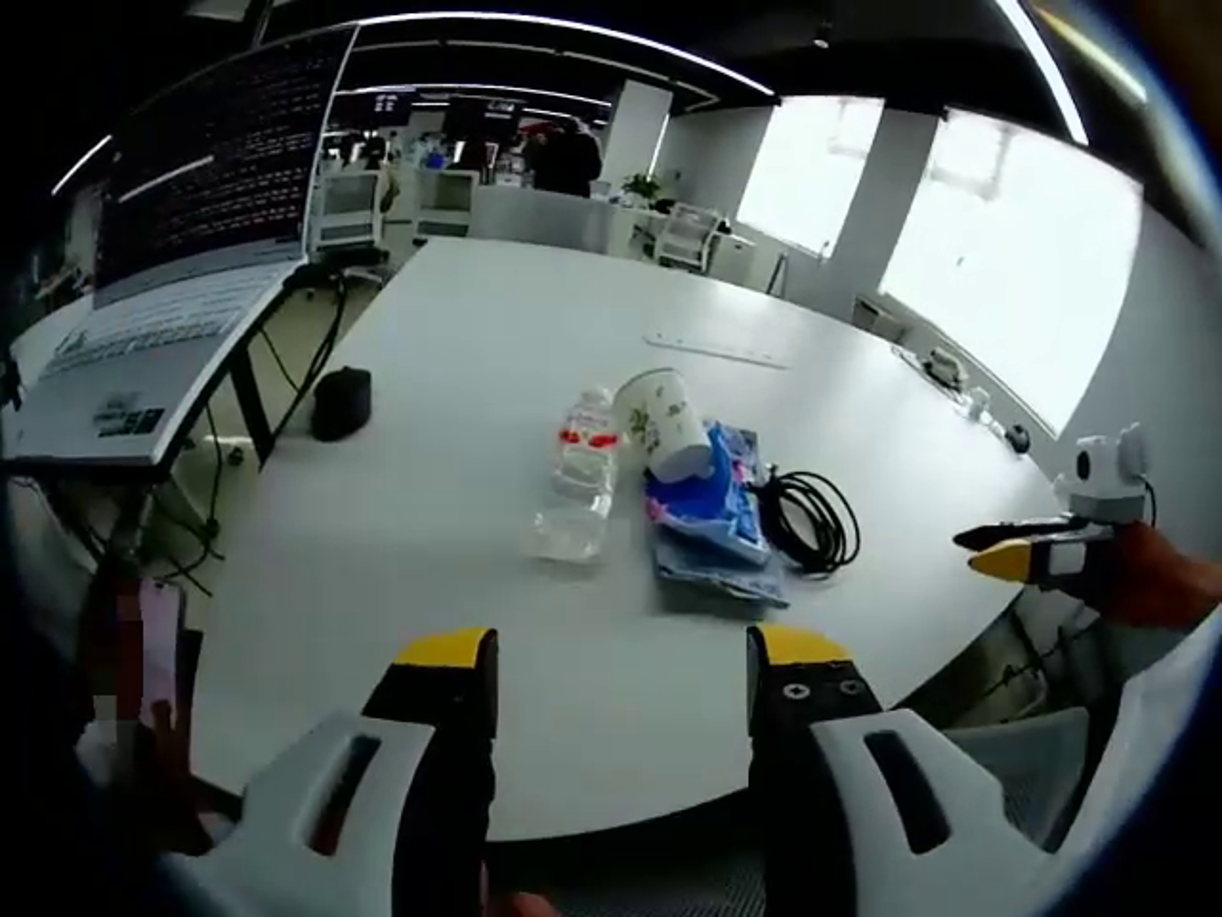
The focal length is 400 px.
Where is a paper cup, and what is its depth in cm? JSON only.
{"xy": [655, 411], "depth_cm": 32.2}
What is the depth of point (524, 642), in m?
0.22
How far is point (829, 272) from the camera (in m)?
2.91
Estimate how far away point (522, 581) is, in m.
0.25
